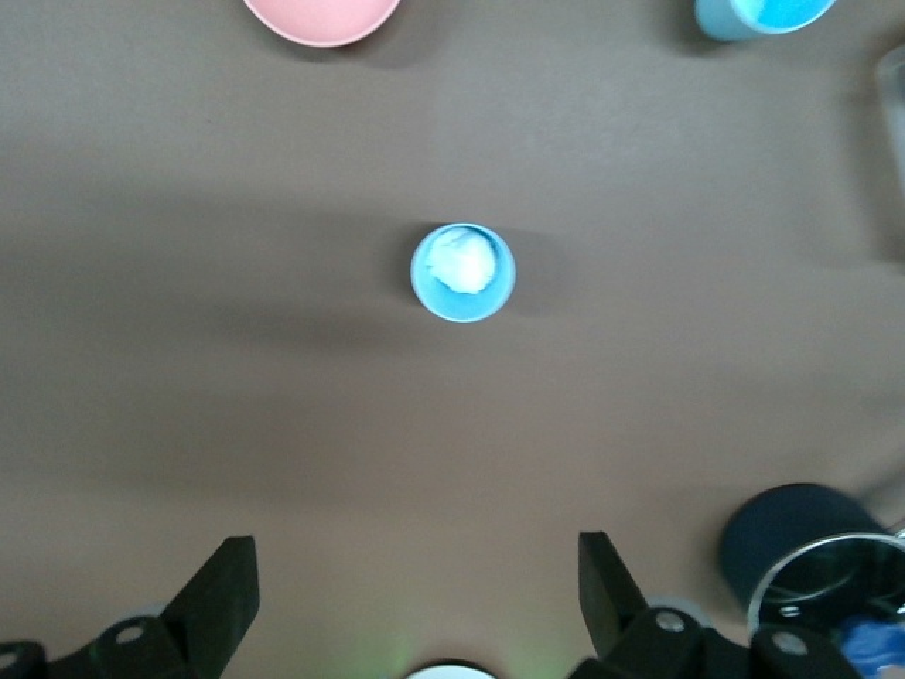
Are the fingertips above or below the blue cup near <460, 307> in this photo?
below
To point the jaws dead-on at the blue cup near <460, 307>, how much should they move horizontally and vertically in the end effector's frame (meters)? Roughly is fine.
right: 0.02 m, then up: 0.05 m
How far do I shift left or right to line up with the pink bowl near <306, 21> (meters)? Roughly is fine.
left: 0.10 m
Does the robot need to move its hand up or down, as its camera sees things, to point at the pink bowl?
up
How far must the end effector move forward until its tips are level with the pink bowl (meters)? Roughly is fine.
0.28 m
